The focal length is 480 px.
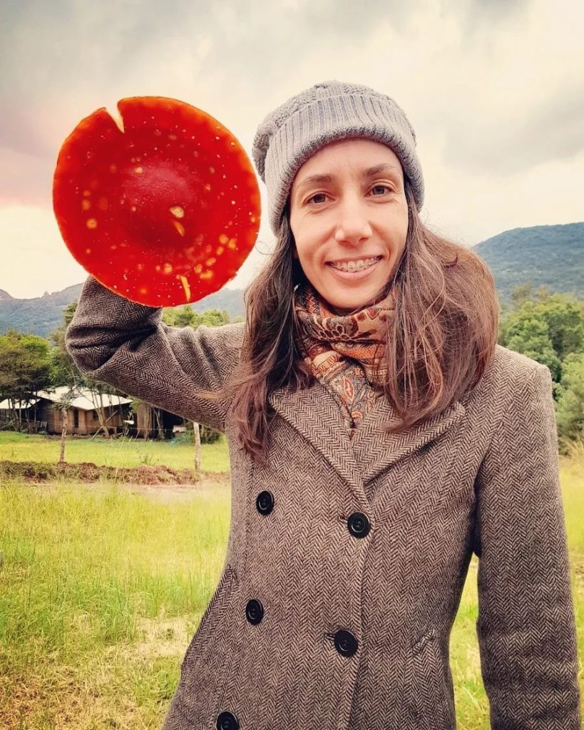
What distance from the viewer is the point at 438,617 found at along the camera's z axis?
1.02 metres

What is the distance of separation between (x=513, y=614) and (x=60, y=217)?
1.34 metres

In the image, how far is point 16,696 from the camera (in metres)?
1.53

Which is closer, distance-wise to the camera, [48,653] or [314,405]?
[314,405]

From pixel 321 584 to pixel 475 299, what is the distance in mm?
727

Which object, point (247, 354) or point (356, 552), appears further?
point (247, 354)

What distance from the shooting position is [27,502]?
1995mm

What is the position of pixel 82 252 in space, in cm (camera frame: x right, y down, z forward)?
(-51, -27, 117)

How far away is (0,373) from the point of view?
2.22m

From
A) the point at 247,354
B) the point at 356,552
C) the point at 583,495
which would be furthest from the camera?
the point at 583,495

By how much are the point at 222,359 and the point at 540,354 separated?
24.9ft

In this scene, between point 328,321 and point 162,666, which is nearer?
point 328,321

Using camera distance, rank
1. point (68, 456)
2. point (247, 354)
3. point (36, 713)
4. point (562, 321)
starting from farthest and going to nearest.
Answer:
point (562, 321)
point (68, 456)
point (36, 713)
point (247, 354)

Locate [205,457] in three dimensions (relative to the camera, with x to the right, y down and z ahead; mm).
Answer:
(-511, 547, 2848)

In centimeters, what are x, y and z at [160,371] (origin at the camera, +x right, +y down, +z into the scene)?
(-35, 2, 128)

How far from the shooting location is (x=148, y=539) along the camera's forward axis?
2.11 m

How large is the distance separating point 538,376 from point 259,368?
633 millimetres

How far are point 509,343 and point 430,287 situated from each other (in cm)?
741

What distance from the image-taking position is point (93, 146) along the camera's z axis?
45.3 inches

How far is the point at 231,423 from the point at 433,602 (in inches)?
24.1

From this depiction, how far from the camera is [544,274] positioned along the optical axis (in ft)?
27.0

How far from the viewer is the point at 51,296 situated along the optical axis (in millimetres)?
2330

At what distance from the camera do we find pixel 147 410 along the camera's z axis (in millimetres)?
2598
